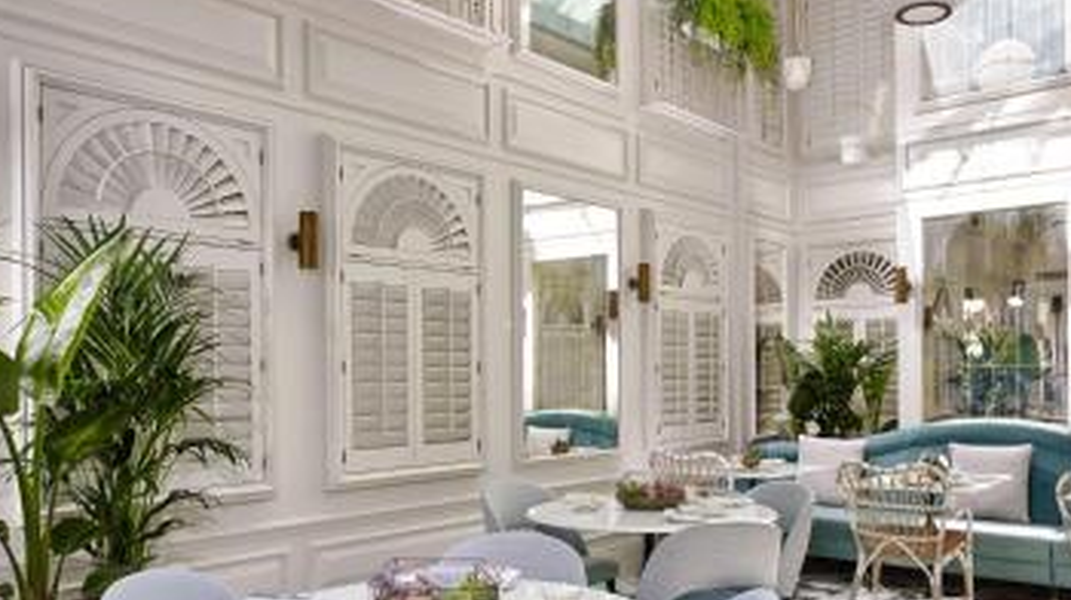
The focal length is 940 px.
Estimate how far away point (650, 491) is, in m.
4.289
